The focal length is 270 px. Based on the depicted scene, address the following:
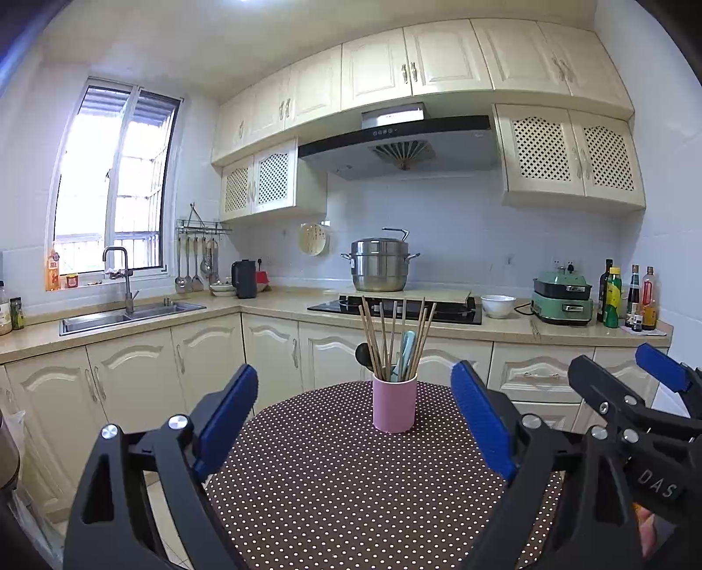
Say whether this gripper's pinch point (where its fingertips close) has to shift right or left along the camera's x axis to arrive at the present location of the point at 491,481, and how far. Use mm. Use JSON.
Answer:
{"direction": "right", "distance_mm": 204}

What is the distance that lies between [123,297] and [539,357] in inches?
78.29

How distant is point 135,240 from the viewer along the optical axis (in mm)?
1320

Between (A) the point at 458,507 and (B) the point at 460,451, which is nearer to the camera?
(A) the point at 458,507

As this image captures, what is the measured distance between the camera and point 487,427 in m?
0.080

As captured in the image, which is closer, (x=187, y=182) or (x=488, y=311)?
(x=488, y=311)

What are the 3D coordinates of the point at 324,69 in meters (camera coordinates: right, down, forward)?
(-0.161, -1.270, 1.135)

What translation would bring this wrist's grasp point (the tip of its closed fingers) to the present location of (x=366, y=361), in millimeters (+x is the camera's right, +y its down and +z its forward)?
(25, 90, 353)

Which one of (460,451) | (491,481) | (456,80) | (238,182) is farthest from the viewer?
(238,182)

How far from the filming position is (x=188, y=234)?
1.575m

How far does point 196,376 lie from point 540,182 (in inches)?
70.78

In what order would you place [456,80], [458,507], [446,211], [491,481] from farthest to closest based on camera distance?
1. [446,211]
2. [456,80]
3. [491,481]
4. [458,507]

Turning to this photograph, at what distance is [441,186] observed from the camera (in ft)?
4.508

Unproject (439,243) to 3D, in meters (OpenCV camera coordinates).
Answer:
(0.478, -0.278, 1.424)

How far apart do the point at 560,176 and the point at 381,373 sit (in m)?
1.109

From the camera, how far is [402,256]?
1.239 metres

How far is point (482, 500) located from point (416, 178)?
1523mm

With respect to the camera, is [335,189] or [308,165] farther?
[335,189]

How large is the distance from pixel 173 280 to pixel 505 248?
6.660 ft

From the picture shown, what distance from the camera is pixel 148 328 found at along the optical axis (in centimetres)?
89.3

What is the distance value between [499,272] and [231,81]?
2.179 meters

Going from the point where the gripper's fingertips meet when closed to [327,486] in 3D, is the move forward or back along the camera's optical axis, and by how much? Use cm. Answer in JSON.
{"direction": "forward", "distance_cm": 18.3}

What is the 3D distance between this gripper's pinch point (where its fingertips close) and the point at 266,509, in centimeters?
30.0

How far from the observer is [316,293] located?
1.757 metres

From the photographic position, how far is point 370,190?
1574 millimetres

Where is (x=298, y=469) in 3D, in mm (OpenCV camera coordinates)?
(-85, 273, 348)

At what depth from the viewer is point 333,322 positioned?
1103mm
